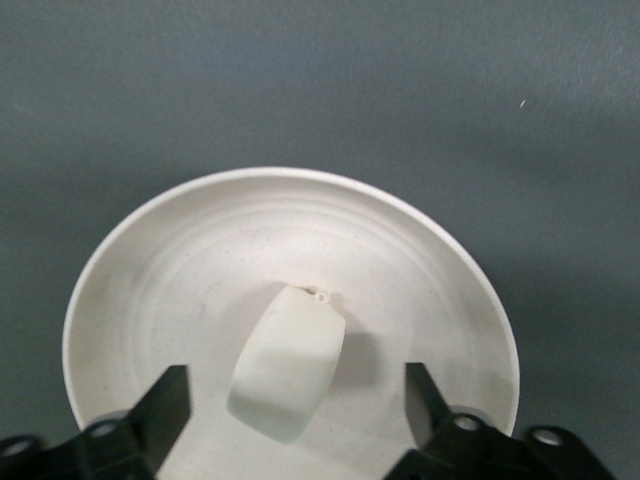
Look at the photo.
How far apart are the jaw tips and the plate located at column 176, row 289?
(A) 7.1 inches
(B) 11.0 inches
(C) 4.5 inches
(D) 2.9 inches
Answer:
(D)
